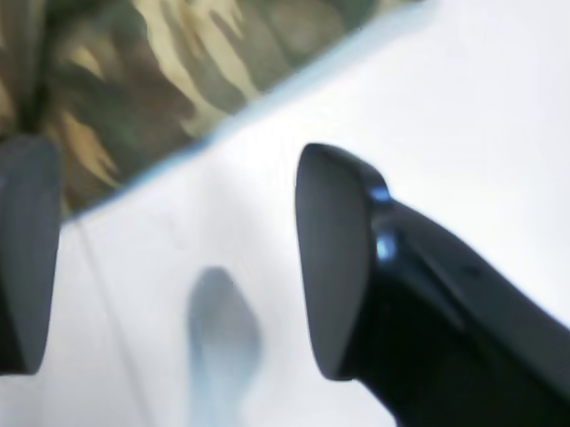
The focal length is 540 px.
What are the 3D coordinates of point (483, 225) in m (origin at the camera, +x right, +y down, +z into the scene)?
(0.064, 0.004, 0.200)

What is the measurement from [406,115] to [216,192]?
72mm

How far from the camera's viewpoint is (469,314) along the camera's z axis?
0.238 ft

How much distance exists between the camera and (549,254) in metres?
0.198

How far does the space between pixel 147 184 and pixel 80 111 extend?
40 millimetres

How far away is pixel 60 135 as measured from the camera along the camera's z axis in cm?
20.7

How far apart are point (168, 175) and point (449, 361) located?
0.151 m

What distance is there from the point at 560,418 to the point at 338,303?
3.9 cm

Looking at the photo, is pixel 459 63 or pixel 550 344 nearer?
pixel 550 344

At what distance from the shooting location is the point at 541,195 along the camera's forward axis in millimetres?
199

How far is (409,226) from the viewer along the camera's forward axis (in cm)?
8.8

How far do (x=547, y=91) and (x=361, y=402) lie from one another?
0.121 m

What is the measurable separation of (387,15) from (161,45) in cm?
8.3

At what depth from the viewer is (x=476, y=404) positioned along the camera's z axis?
2.83 inches

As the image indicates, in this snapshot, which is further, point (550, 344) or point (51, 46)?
point (51, 46)

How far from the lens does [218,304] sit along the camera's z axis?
0.668 feet

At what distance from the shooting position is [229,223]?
20.5 centimetres

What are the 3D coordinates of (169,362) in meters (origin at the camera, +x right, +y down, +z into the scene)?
(-0.045, 0.057, 0.204)

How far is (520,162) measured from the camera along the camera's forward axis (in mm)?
200

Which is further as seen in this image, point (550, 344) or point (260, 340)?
point (260, 340)

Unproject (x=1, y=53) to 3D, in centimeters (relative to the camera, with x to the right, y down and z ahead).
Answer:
(-10.8, -6.2, 19.2)
